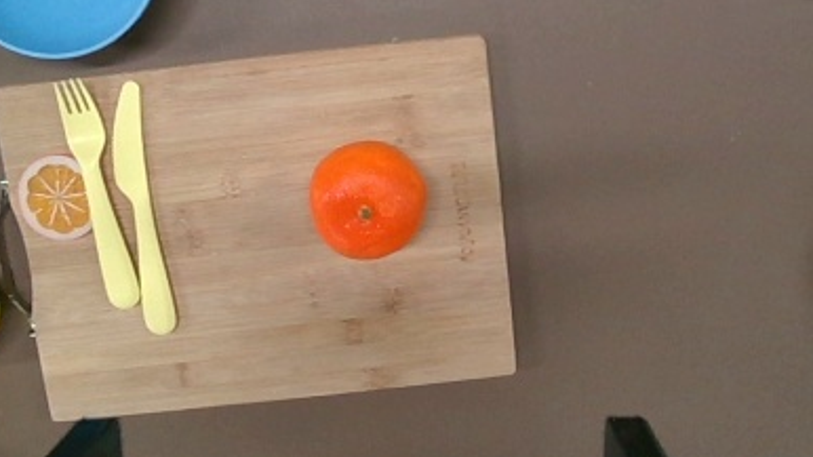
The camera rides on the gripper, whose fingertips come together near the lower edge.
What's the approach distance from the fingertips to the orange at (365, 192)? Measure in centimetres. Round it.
Approx. 33 cm.
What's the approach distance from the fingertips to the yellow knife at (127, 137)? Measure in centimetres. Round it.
Approx. 38 cm.
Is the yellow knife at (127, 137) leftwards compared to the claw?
yes
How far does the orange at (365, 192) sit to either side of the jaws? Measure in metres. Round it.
0.02 m to the left.
